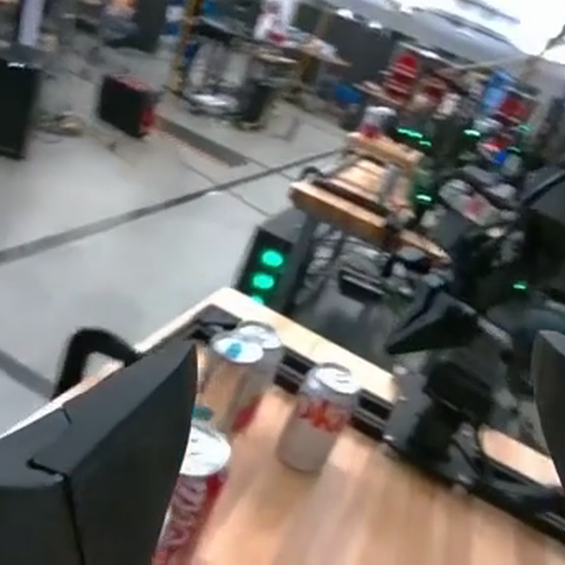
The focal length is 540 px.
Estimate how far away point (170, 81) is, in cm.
574.2
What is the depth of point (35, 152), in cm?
357.5
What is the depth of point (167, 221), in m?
3.346
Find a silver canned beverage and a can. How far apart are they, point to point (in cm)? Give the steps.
Silver canned beverage: pixel (233, 381), depth ≈ 56.6 cm
Can: pixel (326, 397), depth ≈ 59.0 cm
Difference across the image ≈ 10.3 cm
Depth difference = 59.0 - 56.6 = 2.4 cm
Distance = √(difference across the image² + depth difference²) = √(10.3² + 2.4²) = 10.6 cm
